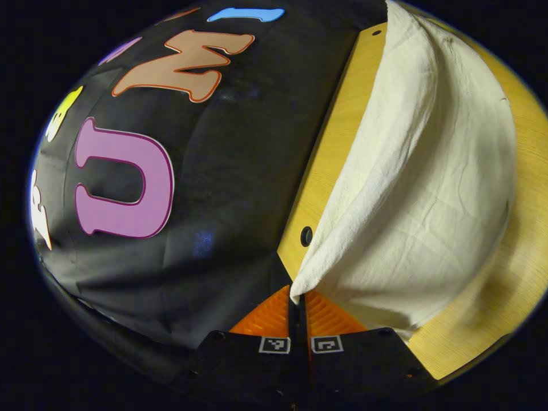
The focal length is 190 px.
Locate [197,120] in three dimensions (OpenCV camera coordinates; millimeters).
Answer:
(-182, -219, 351)

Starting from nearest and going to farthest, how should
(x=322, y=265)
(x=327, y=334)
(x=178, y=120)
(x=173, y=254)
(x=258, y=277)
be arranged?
(x=327, y=334) → (x=322, y=265) → (x=178, y=120) → (x=173, y=254) → (x=258, y=277)

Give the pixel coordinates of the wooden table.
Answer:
(533, 240)

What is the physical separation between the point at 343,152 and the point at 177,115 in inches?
15.50

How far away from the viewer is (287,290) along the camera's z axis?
0.12 m

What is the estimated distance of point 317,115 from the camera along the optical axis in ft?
1.51

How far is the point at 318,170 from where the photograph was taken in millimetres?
448

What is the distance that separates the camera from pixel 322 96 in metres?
0.44

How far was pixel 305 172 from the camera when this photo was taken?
1.652 feet

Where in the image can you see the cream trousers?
(424, 188)

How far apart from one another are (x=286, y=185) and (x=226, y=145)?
7.95 inches

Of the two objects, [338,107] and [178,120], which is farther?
[338,107]

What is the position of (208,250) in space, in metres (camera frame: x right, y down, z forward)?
(-0.178, 0.134, 0.450)

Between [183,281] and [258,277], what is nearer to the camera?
[183,281]

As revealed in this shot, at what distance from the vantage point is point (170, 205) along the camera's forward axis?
385 mm

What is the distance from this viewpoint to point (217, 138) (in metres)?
0.39

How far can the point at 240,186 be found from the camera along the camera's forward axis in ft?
1.46

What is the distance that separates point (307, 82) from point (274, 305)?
56.7 centimetres

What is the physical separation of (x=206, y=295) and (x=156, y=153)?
452 millimetres
